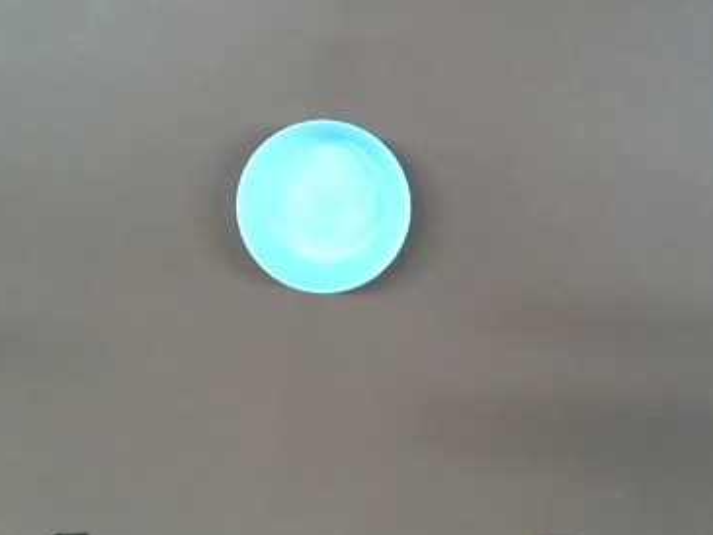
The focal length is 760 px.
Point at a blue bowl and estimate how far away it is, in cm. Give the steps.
Position in the image: (323, 205)
Edge pixels: (235, 206), (413, 206)
Size in the image = 413 − 235 = 178 px
Actual size ≈ 12.4 cm
Distance from the camera = focal length × actual size ÷ size in the image = 760 × 12.4 ÷ 178 = 52.9 cm
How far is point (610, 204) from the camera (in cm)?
56.0
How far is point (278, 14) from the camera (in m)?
0.532
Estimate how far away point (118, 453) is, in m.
0.605
